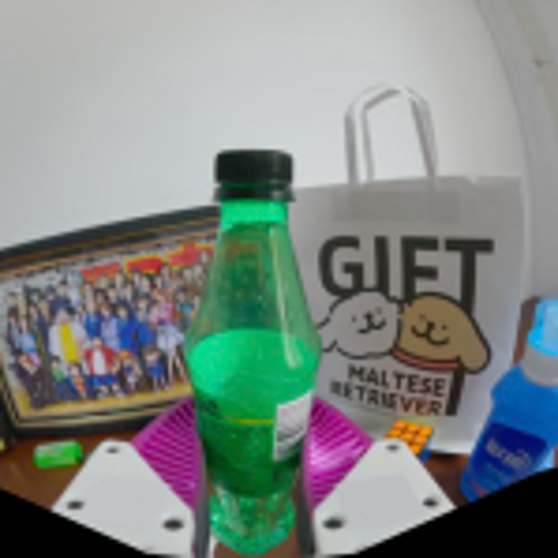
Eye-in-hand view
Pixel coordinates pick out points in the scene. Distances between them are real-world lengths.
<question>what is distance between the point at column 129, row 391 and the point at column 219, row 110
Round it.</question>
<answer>Around 53 centimeters</answer>
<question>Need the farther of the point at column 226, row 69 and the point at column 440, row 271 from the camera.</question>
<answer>The point at column 226, row 69</answer>
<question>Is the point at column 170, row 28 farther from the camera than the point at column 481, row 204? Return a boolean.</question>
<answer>True</answer>
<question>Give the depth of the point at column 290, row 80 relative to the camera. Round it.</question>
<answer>Around 58 centimeters</answer>
